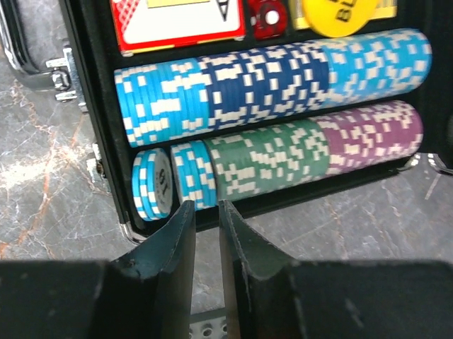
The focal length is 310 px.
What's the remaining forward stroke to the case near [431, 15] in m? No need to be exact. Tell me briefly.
The along-axis distance from the fingertips to the case near [431, 15] works out to 0.10m.

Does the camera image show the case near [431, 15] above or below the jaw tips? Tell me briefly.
In the camera image, the case near [431, 15] is above the jaw tips.

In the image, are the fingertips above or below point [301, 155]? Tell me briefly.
The fingertips appear below point [301, 155] in the image.

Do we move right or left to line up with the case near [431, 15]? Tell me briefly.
With respect to the fingers, the case near [431, 15] is located on the right.

